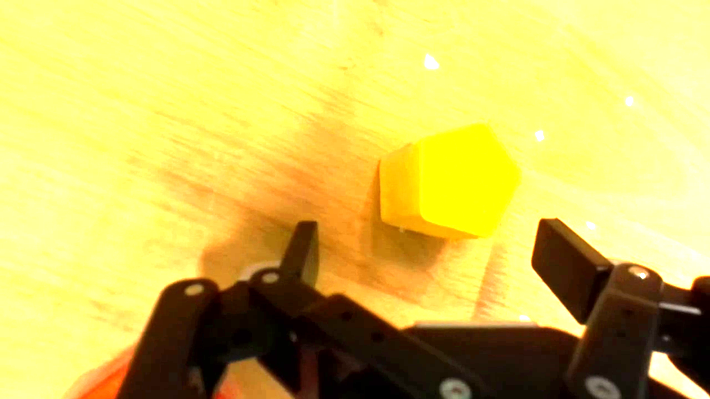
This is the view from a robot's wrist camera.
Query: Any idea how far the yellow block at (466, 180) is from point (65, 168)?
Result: About 14.4 cm apart.
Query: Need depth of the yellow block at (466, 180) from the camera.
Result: I'd say 13.9 cm.
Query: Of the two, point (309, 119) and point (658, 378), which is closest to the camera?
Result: Closer: point (309, 119)
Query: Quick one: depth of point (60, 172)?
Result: Its depth is about 14.8 cm.
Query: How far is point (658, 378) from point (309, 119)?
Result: roughly 21.7 cm
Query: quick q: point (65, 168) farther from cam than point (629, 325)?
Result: Yes
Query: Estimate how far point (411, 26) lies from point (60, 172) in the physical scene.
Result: roughly 15.6 cm
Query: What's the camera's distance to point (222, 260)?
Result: About 15.9 cm.
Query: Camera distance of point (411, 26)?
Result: Approximately 18.9 cm.
